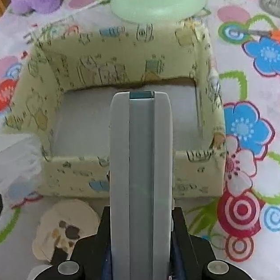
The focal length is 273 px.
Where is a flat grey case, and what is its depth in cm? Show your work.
Location: (141, 216)
Opposite edges: (110, 232), (170, 232)
Size in pixels = 170 − 110 = 60 px
True size ≈ 2.0 cm
Distance from the camera = focal length × true size ÷ size in pixels = 273 × 2.0 ÷ 60 = 9.1 cm
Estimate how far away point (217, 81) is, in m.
0.22
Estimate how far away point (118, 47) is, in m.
0.28
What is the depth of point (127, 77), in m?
0.32
